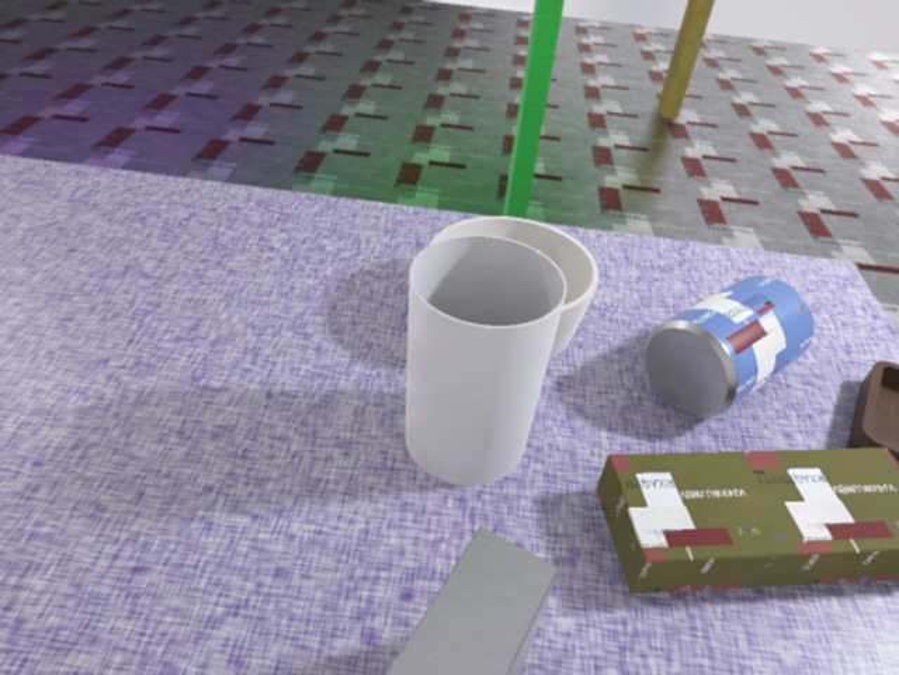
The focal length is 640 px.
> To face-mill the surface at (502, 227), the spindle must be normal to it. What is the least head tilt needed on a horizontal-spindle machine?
6 degrees
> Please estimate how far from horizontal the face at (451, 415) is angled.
89 degrees
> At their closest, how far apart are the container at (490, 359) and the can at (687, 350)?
104 millimetres
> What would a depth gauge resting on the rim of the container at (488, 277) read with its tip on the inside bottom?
129 millimetres
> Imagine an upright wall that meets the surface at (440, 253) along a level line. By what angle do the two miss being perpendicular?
89 degrees
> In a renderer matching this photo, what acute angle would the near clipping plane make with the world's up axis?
41 degrees
